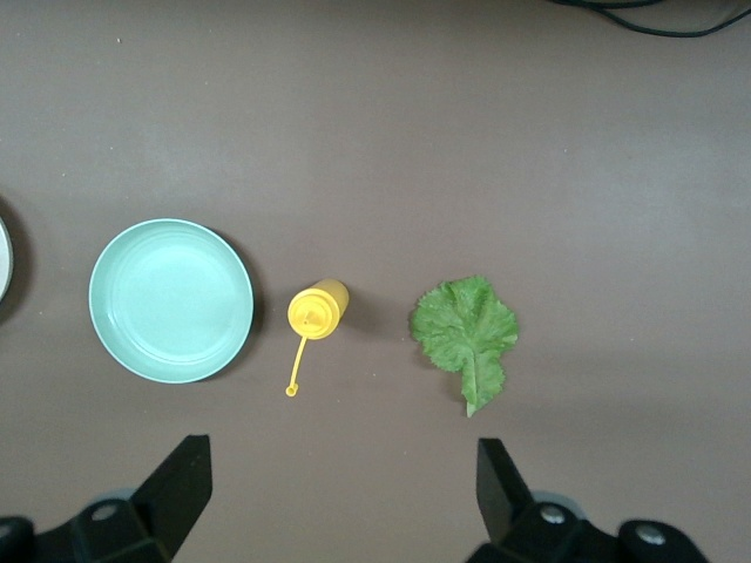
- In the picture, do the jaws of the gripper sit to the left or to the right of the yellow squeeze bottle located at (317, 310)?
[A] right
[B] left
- [A]
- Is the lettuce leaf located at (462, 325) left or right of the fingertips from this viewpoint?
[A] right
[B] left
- [A]
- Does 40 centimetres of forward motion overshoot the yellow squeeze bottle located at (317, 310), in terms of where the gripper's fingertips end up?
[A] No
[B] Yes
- [B]
